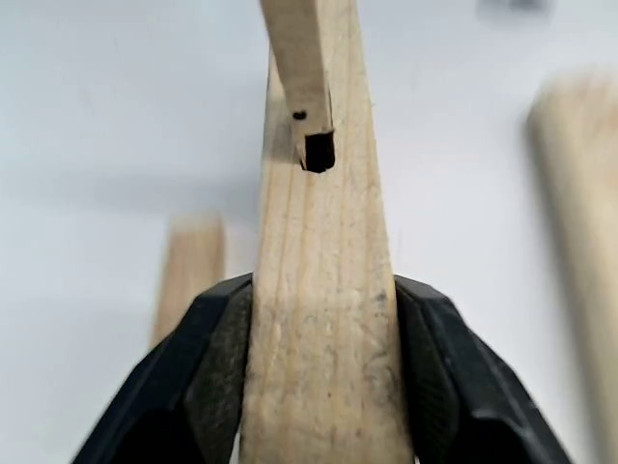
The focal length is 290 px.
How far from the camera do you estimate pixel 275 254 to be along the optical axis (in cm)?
8.4

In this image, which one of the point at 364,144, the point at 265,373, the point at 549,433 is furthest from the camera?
the point at 364,144

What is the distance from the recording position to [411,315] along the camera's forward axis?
0.070 m

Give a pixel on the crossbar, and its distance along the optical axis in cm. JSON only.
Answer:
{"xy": [294, 43], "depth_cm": 6.4}

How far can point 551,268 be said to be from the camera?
0.143m

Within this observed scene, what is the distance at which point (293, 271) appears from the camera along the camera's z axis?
82mm

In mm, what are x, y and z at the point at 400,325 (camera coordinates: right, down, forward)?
(22, 19, 78)

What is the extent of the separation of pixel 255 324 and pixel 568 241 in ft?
0.529

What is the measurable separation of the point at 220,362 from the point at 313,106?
69 millimetres

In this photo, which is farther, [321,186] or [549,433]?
[321,186]

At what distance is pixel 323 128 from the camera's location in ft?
0.287

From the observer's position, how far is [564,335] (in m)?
0.127

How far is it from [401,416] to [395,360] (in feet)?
0.039

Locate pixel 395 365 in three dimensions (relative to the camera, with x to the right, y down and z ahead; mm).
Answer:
(19, 27, 71)

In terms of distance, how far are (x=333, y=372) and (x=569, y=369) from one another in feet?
0.375

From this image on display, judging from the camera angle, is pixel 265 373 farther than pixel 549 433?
Yes

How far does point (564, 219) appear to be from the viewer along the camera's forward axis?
6.01 inches

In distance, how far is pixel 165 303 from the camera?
0.138 m

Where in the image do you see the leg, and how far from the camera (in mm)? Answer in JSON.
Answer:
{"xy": [324, 291], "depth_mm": 80}
